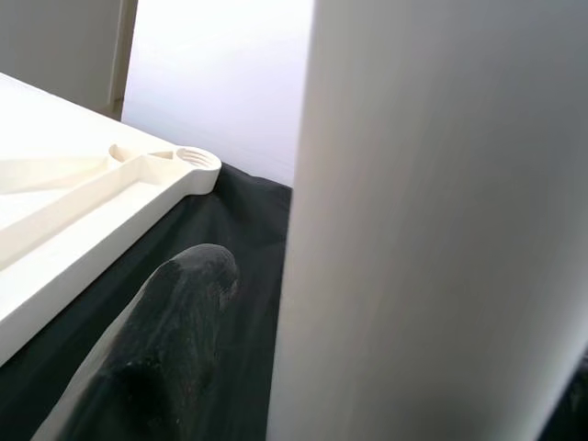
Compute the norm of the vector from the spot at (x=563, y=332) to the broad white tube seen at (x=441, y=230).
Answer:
About 26 millimeters
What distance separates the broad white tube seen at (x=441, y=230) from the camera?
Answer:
About 47 millimeters
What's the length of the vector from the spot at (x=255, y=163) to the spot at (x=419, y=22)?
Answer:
About 493 millimeters
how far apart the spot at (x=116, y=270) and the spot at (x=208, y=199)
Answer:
About 187 millimeters
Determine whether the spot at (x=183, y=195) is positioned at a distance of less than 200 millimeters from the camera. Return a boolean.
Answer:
False
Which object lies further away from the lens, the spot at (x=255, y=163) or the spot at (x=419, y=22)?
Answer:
The spot at (x=255, y=163)
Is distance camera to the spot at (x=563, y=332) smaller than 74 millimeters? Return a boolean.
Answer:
True
